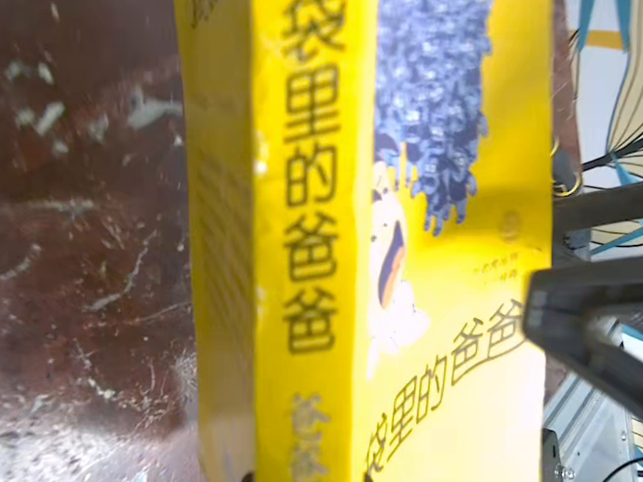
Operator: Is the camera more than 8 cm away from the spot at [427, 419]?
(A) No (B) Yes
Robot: B
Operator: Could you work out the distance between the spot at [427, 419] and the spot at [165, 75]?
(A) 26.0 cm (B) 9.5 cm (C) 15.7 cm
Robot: C
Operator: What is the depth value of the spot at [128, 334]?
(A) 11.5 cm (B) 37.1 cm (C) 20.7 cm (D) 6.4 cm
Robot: C
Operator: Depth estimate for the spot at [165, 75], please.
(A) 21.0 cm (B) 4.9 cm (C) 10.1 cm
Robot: A
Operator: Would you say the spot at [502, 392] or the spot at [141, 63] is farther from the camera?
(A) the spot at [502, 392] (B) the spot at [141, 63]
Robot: B
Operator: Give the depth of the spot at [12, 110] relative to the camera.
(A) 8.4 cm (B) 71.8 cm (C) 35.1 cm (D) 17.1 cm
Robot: D
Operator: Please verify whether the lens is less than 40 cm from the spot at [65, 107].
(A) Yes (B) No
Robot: A
